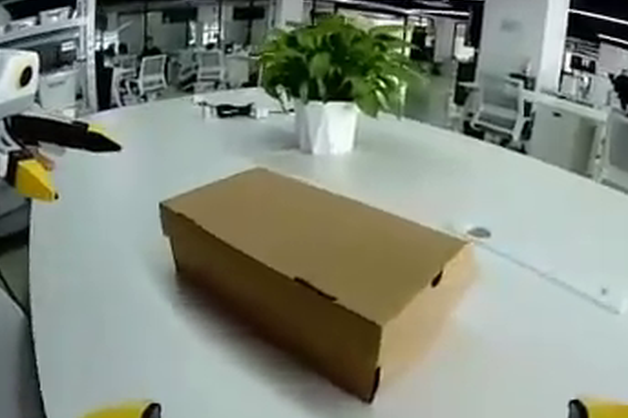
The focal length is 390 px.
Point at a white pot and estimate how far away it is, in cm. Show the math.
Pixel: (327, 128)
Endpoints: (296, 128), (356, 128)
Size in the image = 356 - 296 = 60 px
Actual size ≈ 13.9 cm
Distance = focal length · actual size / size in the image = 390 · 13.9 / 60 = 90.3 cm
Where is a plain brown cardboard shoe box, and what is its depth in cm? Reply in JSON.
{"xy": [316, 271], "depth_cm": 29.9}
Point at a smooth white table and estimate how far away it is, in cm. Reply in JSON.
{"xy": [508, 409], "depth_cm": 29.2}
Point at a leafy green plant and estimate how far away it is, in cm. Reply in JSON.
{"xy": [334, 61], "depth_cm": 75.0}
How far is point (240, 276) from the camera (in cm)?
33.4
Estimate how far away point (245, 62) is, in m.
5.540
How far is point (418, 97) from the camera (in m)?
5.422
